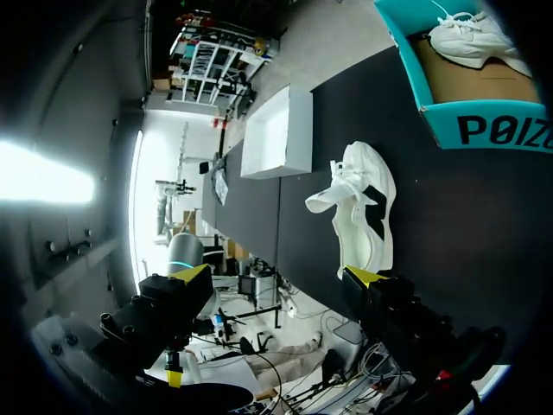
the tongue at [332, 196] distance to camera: 29 cm
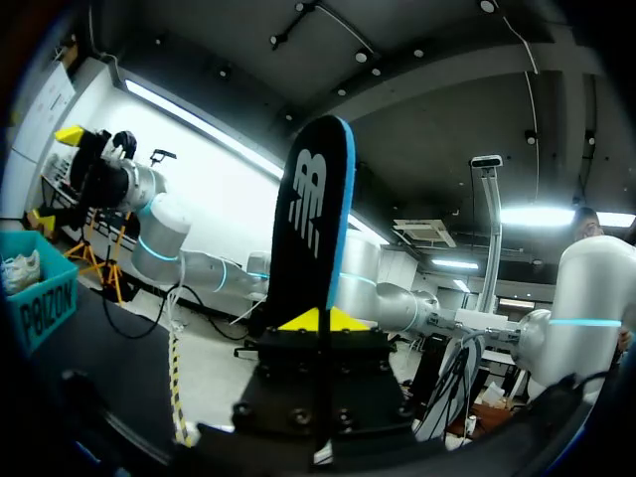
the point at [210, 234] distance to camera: 269 cm
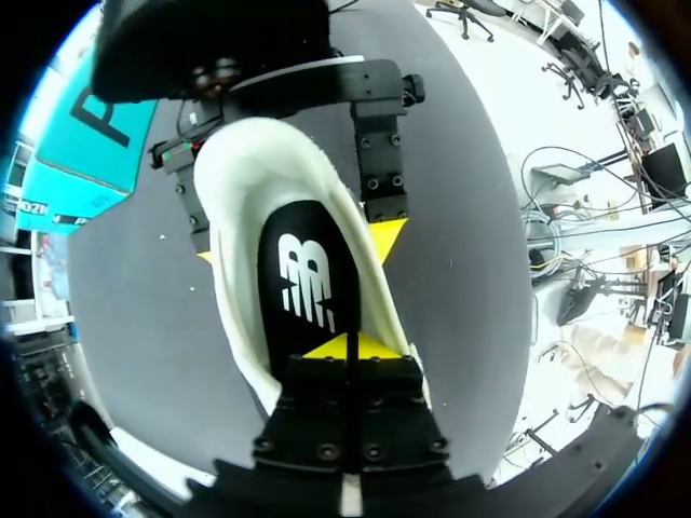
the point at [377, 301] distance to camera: 9 cm
